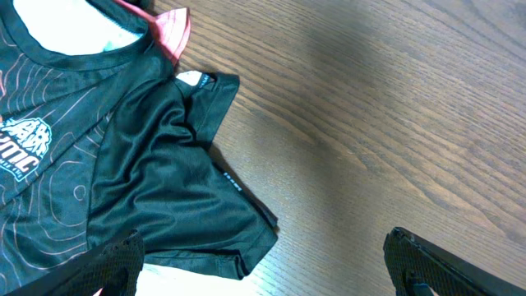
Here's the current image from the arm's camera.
1. Pushing the logo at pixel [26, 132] leftward: does that bring it nearer the image centre?
no
2. Should a hand pushing the logo toward the gripper rest on its left side, camera's view?
yes
